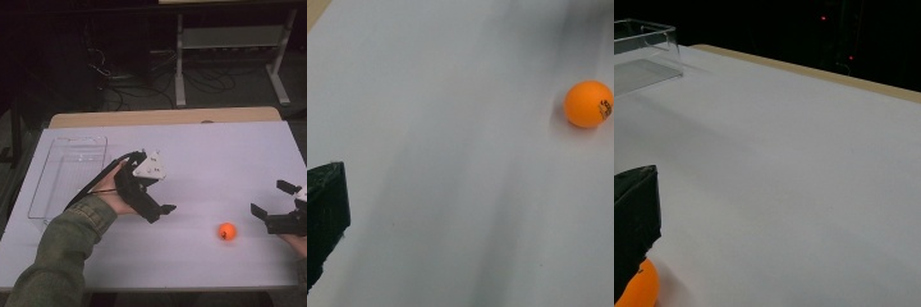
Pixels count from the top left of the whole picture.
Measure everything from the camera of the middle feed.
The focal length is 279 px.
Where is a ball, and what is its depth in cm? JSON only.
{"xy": [588, 102], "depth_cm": 22.7}
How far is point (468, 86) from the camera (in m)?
0.304
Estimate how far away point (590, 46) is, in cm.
29.8
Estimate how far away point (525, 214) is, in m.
0.229
